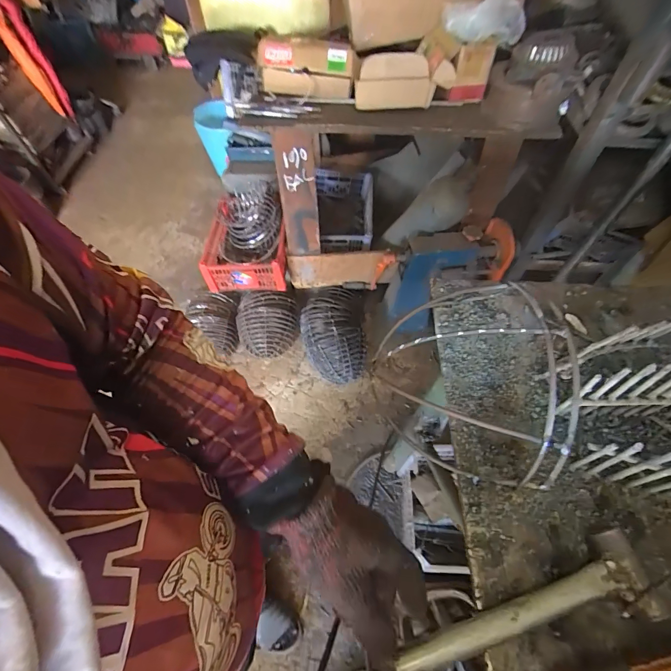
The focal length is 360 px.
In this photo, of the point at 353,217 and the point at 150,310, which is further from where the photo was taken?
the point at 353,217

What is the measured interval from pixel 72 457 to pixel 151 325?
0.137 m

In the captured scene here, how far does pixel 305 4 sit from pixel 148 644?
1974mm

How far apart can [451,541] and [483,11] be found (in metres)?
1.450

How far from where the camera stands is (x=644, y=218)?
106.0 cm

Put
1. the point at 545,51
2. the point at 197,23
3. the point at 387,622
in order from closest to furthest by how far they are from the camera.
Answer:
the point at 387,622
the point at 545,51
the point at 197,23

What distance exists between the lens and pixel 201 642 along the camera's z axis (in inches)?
9.26

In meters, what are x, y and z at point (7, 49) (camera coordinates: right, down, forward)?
(-1.501, -1.308, 1.637)

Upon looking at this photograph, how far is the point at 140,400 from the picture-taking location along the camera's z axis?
1.015 ft

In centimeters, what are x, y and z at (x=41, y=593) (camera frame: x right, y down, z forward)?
(-11.5, 10.1, 14.0)

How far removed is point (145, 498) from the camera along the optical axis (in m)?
0.242

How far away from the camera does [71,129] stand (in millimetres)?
2019

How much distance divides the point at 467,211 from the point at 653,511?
108.5 cm

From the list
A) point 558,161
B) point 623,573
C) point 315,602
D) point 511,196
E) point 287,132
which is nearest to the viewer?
point 623,573

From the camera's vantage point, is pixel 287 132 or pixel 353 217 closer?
pixel 287 132

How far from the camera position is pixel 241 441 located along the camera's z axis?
0.298 m

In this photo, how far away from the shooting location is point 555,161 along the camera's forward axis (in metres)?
1.291

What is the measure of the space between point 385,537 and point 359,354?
41.24 inches

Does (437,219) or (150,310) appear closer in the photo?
(150,310)

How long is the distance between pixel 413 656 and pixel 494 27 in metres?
1.394

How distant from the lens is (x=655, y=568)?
346 millimetres

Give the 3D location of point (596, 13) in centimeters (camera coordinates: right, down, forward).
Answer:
(92.0, -113.4, 126.1)

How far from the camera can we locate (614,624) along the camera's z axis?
1.060 ft
